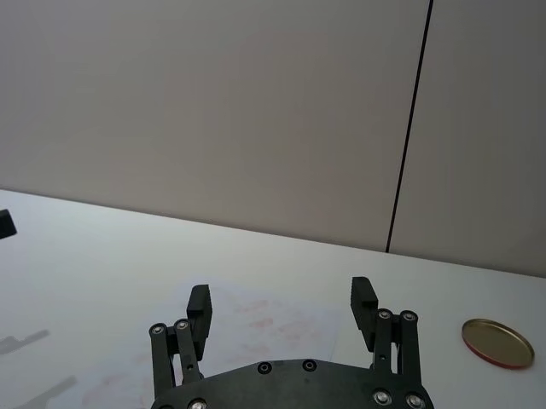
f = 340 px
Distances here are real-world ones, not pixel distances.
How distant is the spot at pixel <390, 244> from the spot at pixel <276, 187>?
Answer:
Somewhere around 19.9 centimeters.
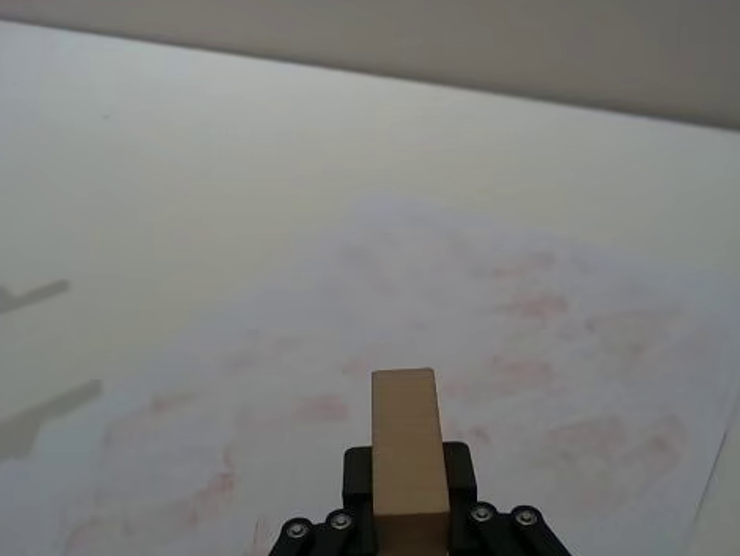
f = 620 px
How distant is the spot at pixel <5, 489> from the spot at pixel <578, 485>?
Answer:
Somewhere around 19.4 centimeters.
